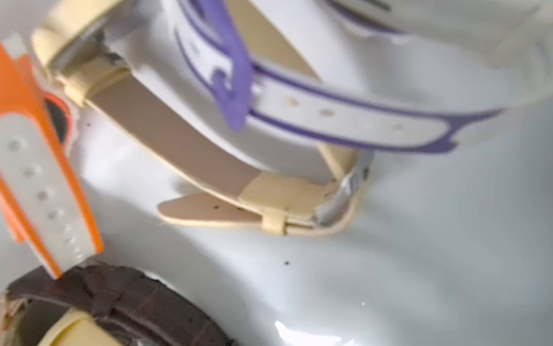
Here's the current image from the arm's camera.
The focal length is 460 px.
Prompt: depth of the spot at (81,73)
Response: around 10.5 centimeters

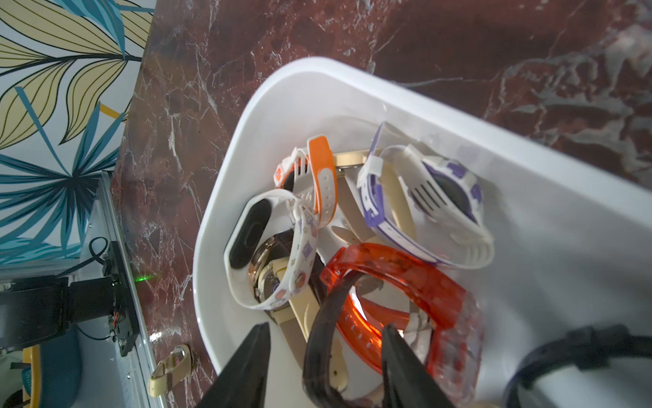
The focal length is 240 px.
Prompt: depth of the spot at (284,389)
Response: around 14.2 centimeters

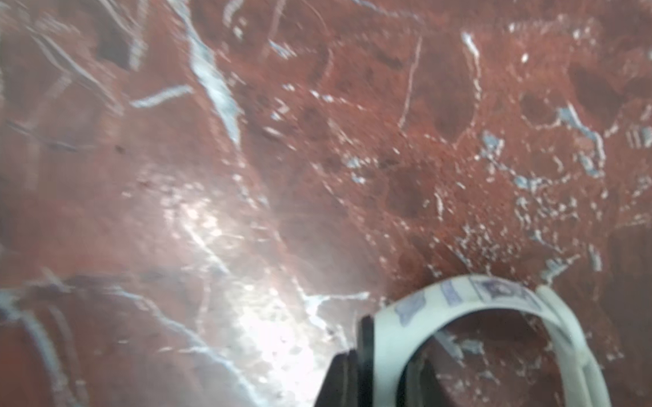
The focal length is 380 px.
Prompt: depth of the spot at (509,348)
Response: around 11.1 centimeters

